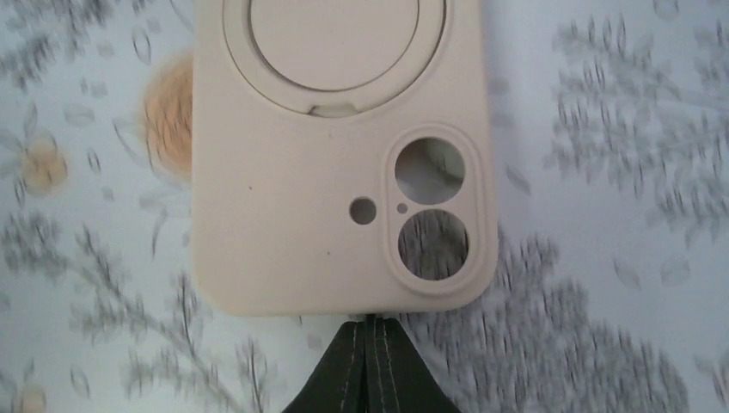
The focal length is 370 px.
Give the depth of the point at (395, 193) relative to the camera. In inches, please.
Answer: around 3.5 inches
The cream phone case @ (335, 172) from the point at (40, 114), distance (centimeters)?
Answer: around 9.4 centimeters
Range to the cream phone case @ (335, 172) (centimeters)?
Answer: around 8.9 centimeters
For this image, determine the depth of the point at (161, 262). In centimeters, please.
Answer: around 10.3 centimeters
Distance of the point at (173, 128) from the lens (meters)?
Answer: around 0.106 meters
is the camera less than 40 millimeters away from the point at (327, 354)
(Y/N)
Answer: N
